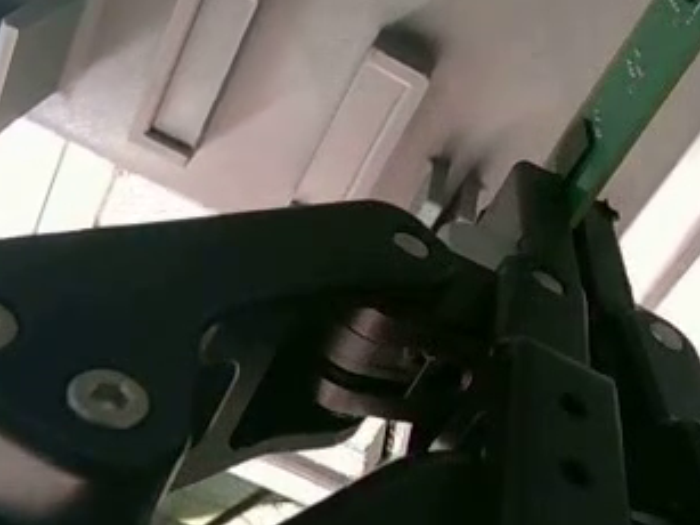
[INFO] pixel column 60, row 158 vs pixel column 99, row 517 nearer camera: pixel column 99, row 517
[INFO] pixel column 593, row 74 depth estimate: 9 inches
[INFO] more distant of pixel column 409, row 202 / pixel column 646, row 469: pixel column 409, row 202
[INFO] pixel column 682, row 423 depth value: 4 inches
[INFO] depth to pixel column 687, row 389: 5 inches
[INFO] pixel column 682, row 423 to pixel column 593, row 74 dist: 6 inches
